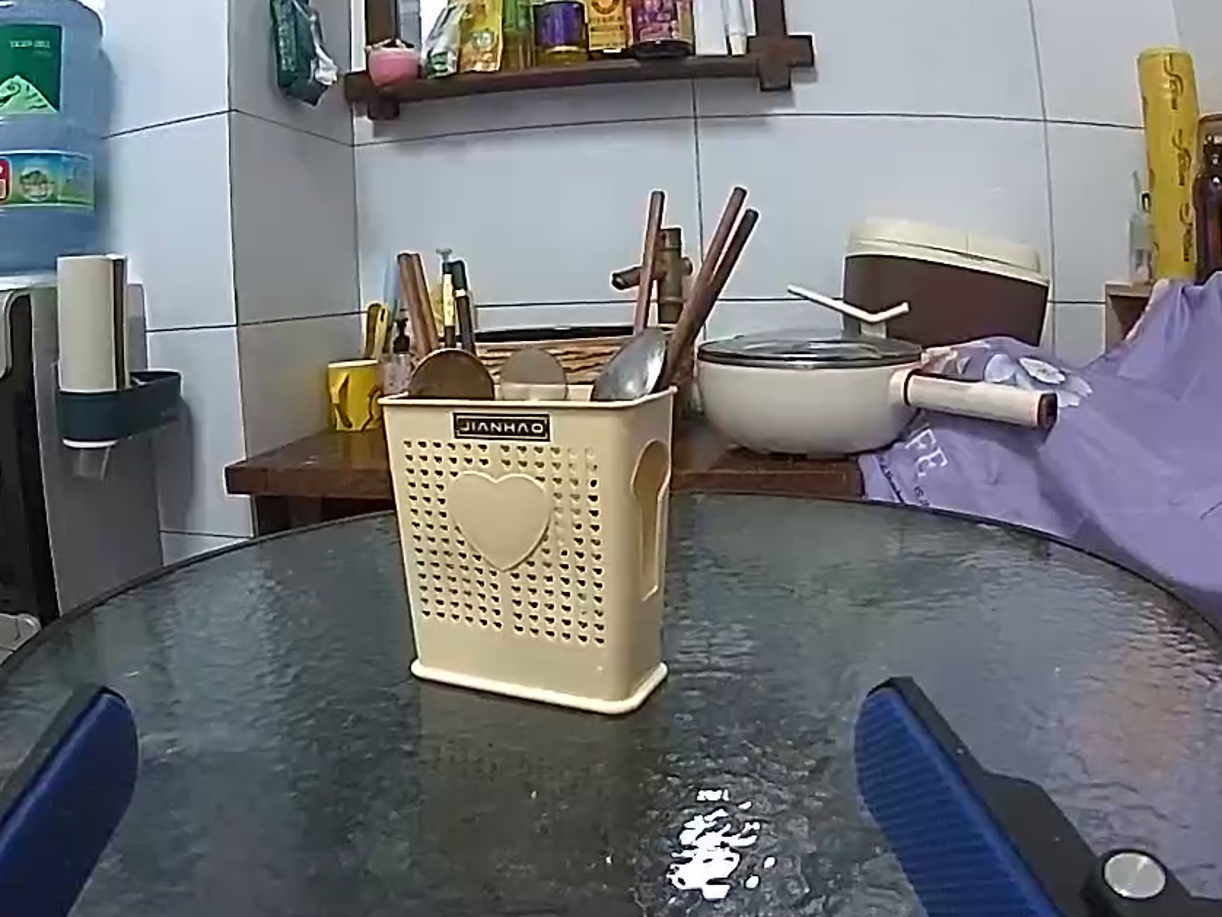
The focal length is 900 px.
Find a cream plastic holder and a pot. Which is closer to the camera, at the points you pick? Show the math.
Cream plastic holder: pixel (530, 506), depth ≈ 43.4 cm
Pot: pixel (780, 395), depth ≈ 97.6 cm
Comparison: 43.4 < 97.6
Closer: cream plastic holder
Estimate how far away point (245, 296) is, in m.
1.218
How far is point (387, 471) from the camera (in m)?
1.101
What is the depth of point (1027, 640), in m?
0.458
